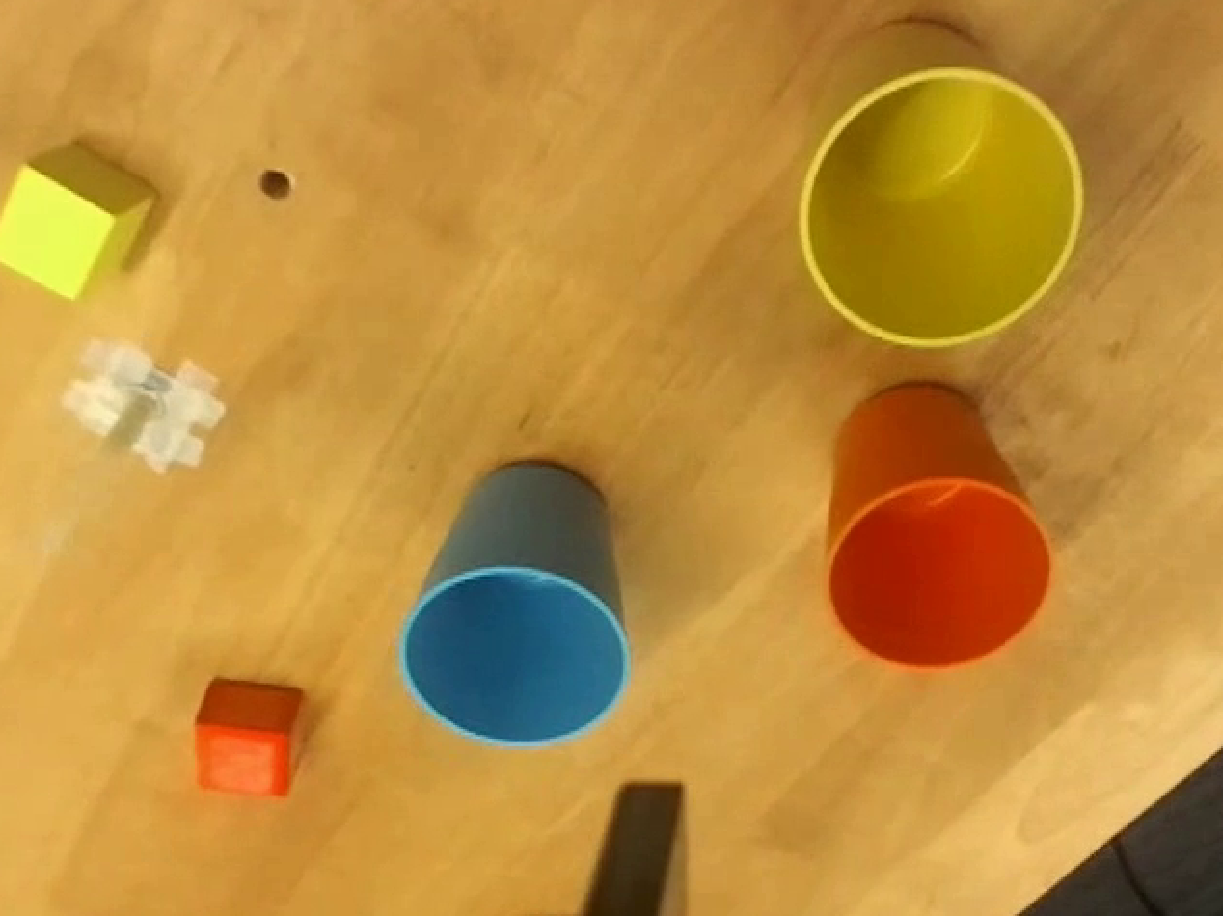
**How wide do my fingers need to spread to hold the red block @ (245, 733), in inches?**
About 1.5 in across.

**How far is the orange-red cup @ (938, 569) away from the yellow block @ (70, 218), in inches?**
Straight line: 11.8 in.

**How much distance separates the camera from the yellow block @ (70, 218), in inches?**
The yellow block @ (70, 218) sits about 16.9 in away.

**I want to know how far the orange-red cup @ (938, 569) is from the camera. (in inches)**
Maybe 20.1 in.

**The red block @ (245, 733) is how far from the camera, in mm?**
The depth is 564 mm.

